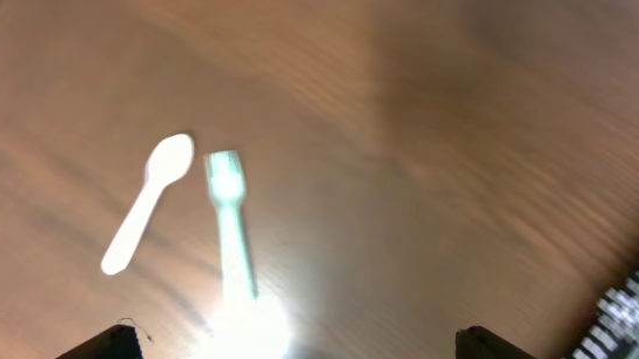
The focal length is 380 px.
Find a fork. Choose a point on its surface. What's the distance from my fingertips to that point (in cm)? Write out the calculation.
Where the fingertips would meet: pixel (287, 346), depth ≈ 9.5 cm
Fork: pixel (227, 188), depth ≈ 38.9 cm
Ahead = object depth − fingertip depth = 38.9 − 9.5 = 29.4 cm
Right of the fingertips ≈ -6.4 cm
Down from the fingertips ≈ -5.7 cm
Straight-line distance = √(ahead² + right² + down²) = √(29.4² + (-6.4)² + (-5.7)²) = 30.6 cm
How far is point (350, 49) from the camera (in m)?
0.378
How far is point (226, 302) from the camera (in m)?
0.392
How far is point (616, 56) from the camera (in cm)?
35.1
